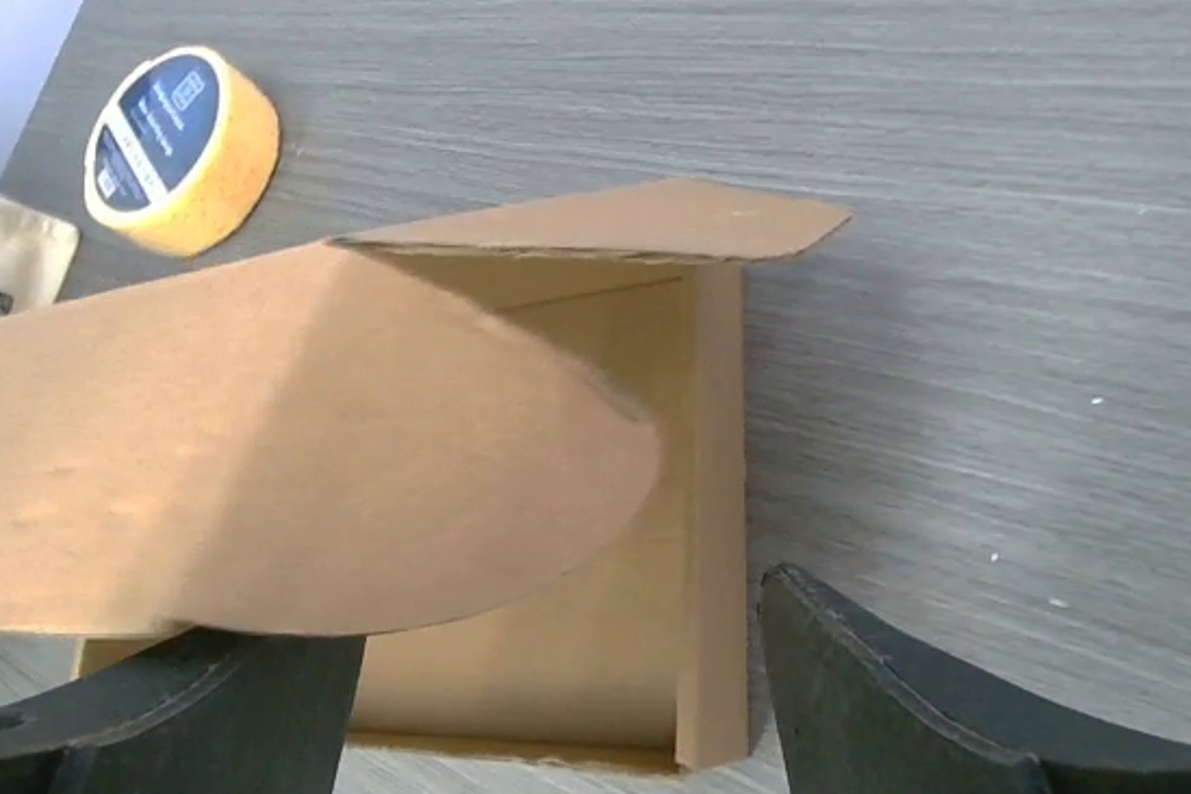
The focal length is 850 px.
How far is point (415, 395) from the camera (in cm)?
11.5
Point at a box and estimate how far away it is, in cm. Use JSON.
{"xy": [608, 662], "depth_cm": 30.5}
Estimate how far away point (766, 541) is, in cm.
29.6
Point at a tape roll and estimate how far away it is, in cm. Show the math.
Position in the image: (185, 137)
Opposite edges: (136, 239), (229, 63)
Size in pixels = sqrt((229 - 136)^2 + (239 - 63)^2) = 199 px
Actual size: about 10.4 cm
Depth = focal length * actual size / size in pixels = 850 * 10.4 / 199 = 44.4 cm
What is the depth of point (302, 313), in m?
0.114
